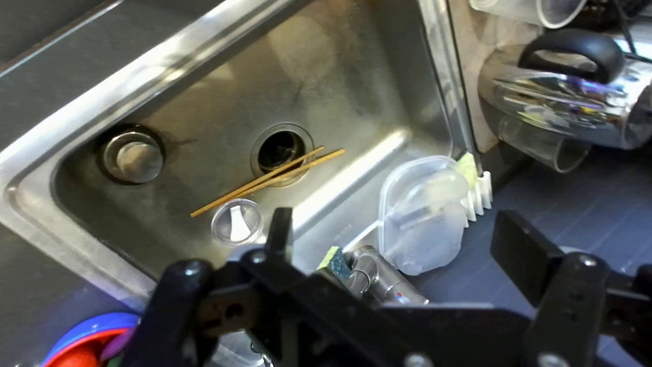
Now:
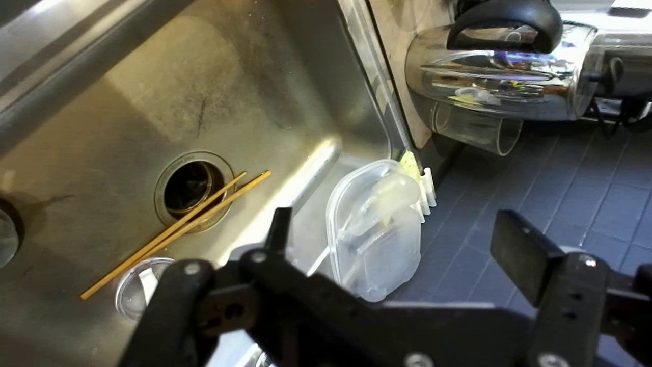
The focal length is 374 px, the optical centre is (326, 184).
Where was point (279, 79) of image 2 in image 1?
[365, 73]
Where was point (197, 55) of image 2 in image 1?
[303, 47]
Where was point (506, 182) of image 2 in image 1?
[565, 200]
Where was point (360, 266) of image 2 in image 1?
[402, 242]
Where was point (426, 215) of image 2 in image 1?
[478, 214]
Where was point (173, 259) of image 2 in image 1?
[257, 203]
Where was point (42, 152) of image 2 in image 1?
[185, 106]
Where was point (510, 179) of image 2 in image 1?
[571, 198]
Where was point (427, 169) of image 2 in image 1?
[486, 172]
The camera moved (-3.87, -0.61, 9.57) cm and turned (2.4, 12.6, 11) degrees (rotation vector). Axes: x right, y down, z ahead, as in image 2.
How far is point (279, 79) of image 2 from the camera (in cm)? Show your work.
In image 1: (365, 73)
Lens distortion: small
With the camera's turn undone = (365, 73) rotated by (-2.4, -12.6, -11) degrees = (263, 92)
Shift in x = 263 − 279 = -16 px
Pixels from centre = 263 − 326 = -63 px
Depth = (focal length × move right − pixels from centre × move ahead) ÷ shift = (374 × (-3.87) − (-63) × 9.57) ÷ (-16) = (-1447.38 − (-602.91)) ÷ (-16) = -844.47 ÷ (-16) = 52.8 cm
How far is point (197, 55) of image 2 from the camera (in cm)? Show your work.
In image 1: (303, 47)
Lens distortion: small
With the camera's turn undone = (303, 47) rotated by (-2.4, -12.6, -11) degrees = (194, 74)
Shift in y = 74 − 55 = 19 px
Pixels from centre = 74 − 184 = -110 px
Depth = (focal length × move down − pixels from centre × move ahead) ÷ shift = (374 × (-0.61) − (-110) × 9.57) ÷ 19 = (-228.14 − (-1052.7)) ÷ 19 = 824.56 ÷ 19 = 43.4 cm
